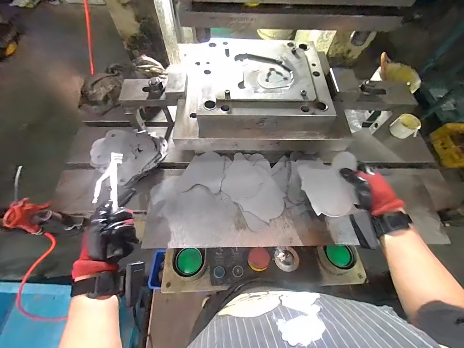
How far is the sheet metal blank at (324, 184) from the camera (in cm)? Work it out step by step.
Edge pixels: (339, 152), (339, 216)
Physical size ≈ 14.9 cm
Apparent size = 216 - 152 = 64 px
Focal length ≈ 210 px
Depth = focal length * physical size / apparent size = 210 * 14.9 / 64 = 48.9 cm
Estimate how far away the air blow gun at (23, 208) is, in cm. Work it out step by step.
Edge pixels: (21, 165), (0, 226)
Physical size ≈ 15.5 cm
Apparent size = sqrt((21 - 0)^2 + (226 - 165)^2) = 65 px
Depth = focal length * physical size / apparent size = 210 * 15.5 / 65 = 50.1 cm
